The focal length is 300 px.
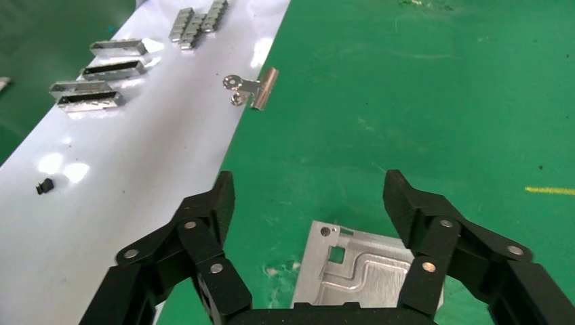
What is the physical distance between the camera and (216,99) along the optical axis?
569 millimetres

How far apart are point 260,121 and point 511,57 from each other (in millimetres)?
323

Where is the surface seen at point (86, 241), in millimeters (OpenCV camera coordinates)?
(-300, 112, 434)

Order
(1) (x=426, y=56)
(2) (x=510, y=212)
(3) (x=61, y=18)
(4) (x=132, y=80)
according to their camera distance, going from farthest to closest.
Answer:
1. (3) (x=61, y=18)
2. (4) (x=132, y=80)
3. (1) (x=426, y=56)
4. (2) (x=510, y=212)

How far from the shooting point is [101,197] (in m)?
0.47

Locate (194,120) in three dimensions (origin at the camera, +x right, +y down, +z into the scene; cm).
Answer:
(-17.3, -8.5, 54.6)

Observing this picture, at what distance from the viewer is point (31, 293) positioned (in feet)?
1.31

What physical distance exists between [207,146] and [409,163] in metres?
0.34

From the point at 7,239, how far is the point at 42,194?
7.9 centimetres

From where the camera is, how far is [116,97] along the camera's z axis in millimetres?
581

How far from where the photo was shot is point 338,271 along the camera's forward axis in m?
0.25

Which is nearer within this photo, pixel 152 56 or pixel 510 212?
pixel 510 212

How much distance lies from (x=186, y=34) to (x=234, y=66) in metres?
0.17

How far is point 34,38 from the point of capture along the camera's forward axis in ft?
7.63

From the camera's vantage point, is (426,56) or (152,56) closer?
(426,56)

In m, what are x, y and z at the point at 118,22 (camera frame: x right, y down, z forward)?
(-1.342, -1.136, 2.310)

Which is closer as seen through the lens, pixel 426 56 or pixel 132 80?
pixel 426 56

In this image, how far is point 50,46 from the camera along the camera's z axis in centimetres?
224.4

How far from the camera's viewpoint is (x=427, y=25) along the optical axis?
1.365ft

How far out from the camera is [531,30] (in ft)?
1.26

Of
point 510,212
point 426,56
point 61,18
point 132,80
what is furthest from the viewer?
point 61,18

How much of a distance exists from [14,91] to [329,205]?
8.679 feet

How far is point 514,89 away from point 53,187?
692mm
